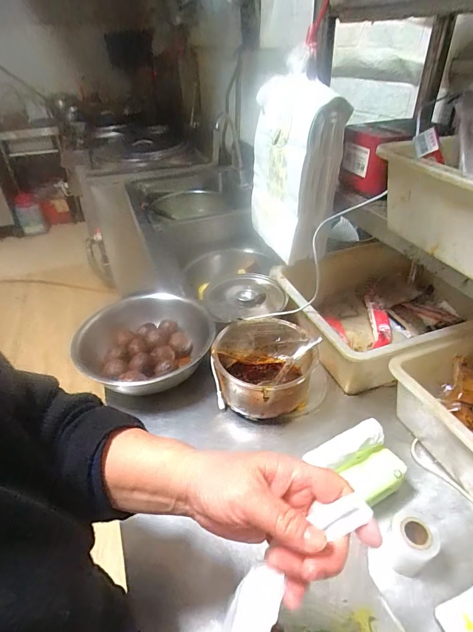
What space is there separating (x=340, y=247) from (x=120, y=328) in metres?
0.55

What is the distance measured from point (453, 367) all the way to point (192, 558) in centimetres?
50.8

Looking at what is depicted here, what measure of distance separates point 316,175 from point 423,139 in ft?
0.76

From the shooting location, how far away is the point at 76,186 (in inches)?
97.20

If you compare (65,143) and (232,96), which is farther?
(65,143)

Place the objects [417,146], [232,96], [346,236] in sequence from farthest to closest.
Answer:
[232,96]
[346,236]
[417,146]

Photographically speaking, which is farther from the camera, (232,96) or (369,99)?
(232,96)

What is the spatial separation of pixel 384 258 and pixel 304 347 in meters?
0.38

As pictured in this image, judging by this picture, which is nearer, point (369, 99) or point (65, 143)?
point (369, 99)

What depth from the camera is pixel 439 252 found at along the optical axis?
1.558 ft

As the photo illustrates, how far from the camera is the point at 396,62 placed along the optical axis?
3.301ft

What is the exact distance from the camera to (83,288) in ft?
8.45

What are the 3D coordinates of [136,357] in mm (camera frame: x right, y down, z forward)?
(-197, 81, 733)

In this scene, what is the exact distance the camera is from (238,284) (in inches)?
32.66

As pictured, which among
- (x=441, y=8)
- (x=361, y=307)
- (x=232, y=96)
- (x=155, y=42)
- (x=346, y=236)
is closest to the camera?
(x=441, y=8)

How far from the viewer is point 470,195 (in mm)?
397

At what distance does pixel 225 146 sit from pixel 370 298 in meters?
1.55

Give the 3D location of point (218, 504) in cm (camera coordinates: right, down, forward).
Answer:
(-1.2, 12.4, 24.5)

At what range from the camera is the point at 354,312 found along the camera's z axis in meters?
0.87

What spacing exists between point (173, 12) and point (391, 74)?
5.201ft

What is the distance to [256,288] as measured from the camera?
806mm

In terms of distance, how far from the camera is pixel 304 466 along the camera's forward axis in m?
0.26

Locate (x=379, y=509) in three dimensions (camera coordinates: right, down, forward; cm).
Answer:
(20.1, 27.2, 52.1)
